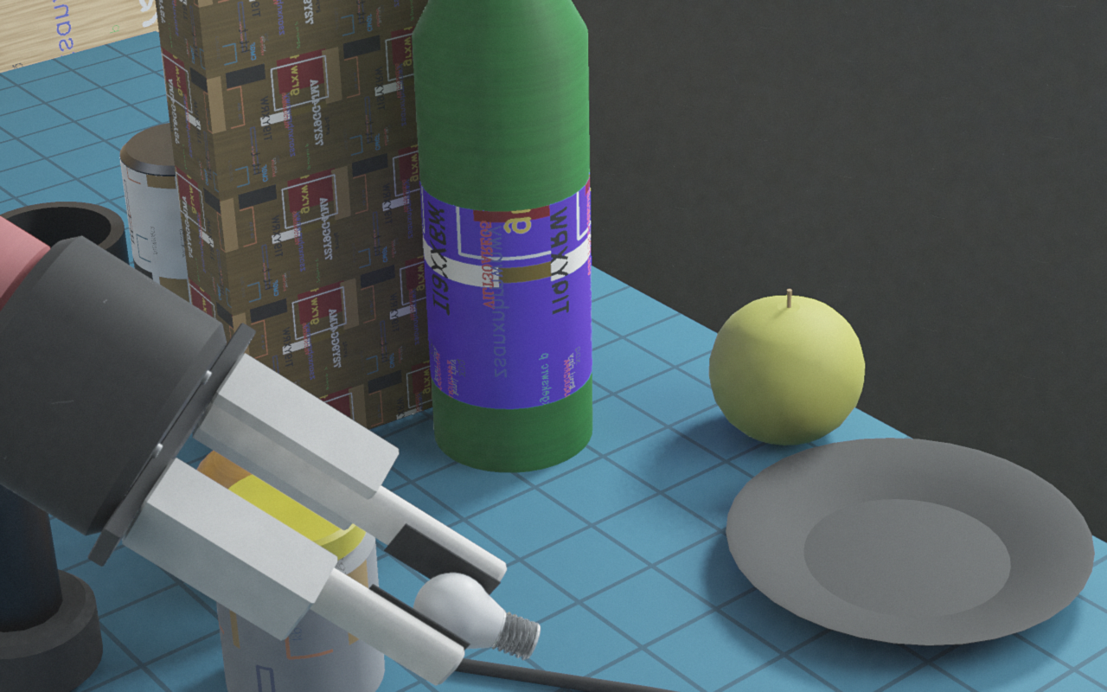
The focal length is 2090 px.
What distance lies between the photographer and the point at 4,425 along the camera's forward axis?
65.5 centimetres

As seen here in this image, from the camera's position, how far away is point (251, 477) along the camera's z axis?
0.939 metres

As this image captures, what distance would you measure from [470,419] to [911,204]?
484mm

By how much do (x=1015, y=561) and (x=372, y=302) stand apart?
0.363 meters

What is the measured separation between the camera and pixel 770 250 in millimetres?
1606

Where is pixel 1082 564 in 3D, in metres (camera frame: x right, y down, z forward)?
(0.255, 0.105, 1.008)

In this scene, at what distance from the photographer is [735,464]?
1.123 m

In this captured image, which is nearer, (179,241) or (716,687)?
(716,687)

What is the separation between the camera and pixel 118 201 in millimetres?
1428

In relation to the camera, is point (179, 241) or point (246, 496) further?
point (179, 241)

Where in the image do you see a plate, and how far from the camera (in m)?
(910,541), 1.050 m

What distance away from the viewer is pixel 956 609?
1.000m

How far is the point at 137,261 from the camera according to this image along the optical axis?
125.5cm

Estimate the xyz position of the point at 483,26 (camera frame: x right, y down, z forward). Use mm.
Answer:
(-34, -154, 1007)

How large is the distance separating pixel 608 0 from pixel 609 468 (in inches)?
25.20

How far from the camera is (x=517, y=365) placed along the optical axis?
42.84 inches

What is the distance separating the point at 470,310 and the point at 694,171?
603 mm
